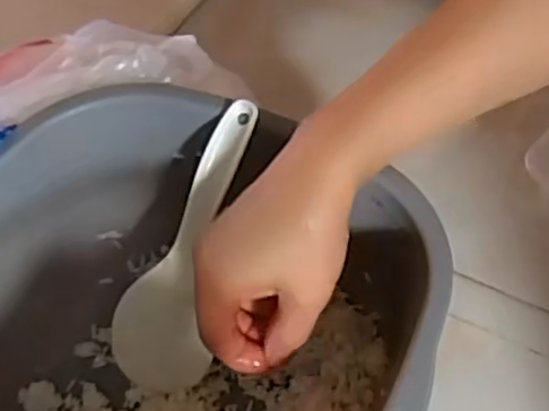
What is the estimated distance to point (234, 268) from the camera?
1.125ft

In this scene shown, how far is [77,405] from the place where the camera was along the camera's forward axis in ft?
1.384

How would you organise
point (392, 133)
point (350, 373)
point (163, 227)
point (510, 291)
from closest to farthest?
point (392, 133), point (350, 373), point (510, 291), point (163, 227)

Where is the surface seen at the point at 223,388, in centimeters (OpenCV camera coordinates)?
(-3.1, 11.0, 41.9)

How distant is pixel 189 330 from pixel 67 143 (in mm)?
124

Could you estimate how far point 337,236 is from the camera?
1.113ft

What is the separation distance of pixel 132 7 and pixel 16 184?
200.0 cm

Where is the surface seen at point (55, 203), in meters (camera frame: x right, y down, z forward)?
(-0.127, 0.000, 0.436)

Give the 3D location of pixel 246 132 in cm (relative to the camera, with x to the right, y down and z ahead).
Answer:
(-1.4, -3.9, 39.2)

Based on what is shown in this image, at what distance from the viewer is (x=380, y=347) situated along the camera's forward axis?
390 millimetres

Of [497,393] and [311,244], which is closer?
[311,244]

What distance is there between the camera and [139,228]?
18.70 inches

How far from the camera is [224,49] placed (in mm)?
581

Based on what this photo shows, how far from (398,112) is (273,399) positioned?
0.186 metres

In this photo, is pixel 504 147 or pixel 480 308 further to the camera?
pixel 504 147

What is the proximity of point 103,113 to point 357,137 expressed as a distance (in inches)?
6.26

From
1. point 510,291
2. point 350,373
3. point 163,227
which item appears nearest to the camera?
point 350,373

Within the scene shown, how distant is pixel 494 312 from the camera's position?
1.402 feet

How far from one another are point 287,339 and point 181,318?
0.087 meters

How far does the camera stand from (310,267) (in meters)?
0.339

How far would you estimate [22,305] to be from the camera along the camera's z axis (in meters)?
0.430

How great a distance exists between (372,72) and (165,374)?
0.218 m

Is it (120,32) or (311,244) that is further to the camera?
(120,32)
